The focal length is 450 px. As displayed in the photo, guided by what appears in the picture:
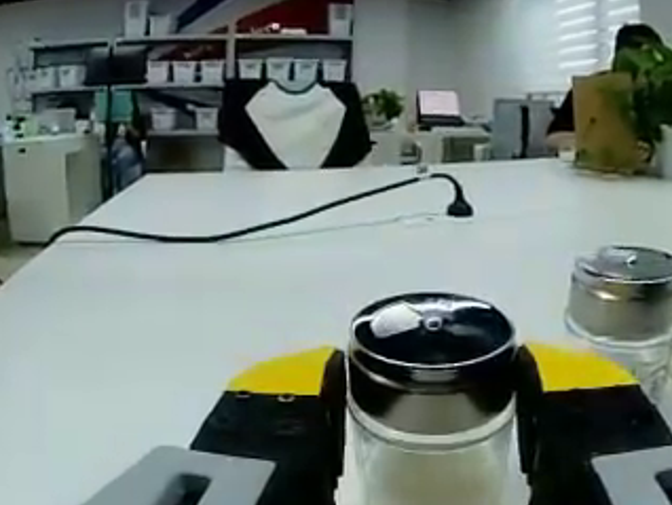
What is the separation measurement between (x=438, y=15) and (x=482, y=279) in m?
5.454

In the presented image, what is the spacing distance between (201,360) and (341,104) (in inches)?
47.23

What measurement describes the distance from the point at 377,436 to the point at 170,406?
0.149 meters

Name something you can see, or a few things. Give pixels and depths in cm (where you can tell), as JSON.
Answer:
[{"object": "short shaker", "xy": [622, 307], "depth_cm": 12.6}, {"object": "white table", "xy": [148, 328], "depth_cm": 29.7}, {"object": "small glass seasoning bottle", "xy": [430, 438]}, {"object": "black cable", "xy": [273, 220]}]

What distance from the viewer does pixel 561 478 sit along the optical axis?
0.207 ft

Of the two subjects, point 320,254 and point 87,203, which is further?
point 87,203

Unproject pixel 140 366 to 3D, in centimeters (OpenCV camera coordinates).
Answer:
(-12.1, 7.4, 24.9)

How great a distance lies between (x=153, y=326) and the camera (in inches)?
11.79

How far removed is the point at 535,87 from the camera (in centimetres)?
359.6

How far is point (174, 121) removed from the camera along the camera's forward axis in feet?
15.459

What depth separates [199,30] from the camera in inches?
179.36

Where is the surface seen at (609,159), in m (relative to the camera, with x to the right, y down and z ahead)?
(0.637, -0.199, 0.883)

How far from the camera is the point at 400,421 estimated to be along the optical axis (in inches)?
3.93

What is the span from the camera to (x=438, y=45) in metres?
4.909

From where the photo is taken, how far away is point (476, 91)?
15.345 ft

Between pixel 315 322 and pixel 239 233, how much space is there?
0.722ft

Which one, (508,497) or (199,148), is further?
(199,148)

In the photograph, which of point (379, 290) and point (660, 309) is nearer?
point (660, 309)
